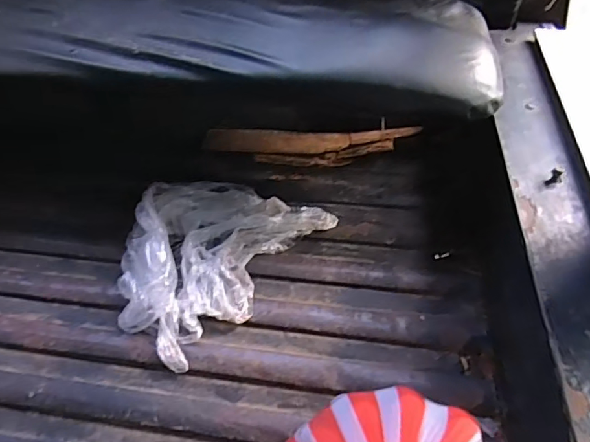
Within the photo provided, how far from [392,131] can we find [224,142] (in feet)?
1.36

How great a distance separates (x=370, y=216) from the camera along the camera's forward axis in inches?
43.56

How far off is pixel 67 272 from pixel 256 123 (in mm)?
591

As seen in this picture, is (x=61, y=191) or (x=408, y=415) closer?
(x=408, y=415)

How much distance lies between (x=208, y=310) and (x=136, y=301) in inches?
5.45

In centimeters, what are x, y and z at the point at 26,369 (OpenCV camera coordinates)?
(-50.4, 27.9, 86.2)

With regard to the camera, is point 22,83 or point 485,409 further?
point 22,83

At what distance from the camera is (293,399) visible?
857 millimetres

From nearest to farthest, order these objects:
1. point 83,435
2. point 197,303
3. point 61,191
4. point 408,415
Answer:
1. point 408,415
2. point 83,435
3. point 197,303
4. point 61,191

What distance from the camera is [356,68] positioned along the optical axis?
0.89 meters

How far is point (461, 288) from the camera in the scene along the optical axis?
994mm

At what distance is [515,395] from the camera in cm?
82.0

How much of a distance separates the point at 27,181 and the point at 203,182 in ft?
1.55

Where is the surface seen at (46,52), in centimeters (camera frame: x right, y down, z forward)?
(-51.0, -34.8, 93.4)

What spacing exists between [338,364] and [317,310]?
0.11 metres

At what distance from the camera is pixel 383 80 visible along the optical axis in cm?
89.7

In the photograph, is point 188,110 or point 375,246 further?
point 188,110

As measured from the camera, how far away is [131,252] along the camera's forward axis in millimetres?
965

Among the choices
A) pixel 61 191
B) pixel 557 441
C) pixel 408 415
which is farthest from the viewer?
pixel 61 191

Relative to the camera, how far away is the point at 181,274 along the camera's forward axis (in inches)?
38.61

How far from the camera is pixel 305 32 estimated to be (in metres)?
0.92

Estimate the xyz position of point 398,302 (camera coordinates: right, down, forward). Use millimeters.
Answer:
(198, 158, 977)

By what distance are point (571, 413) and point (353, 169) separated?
65.7 cm
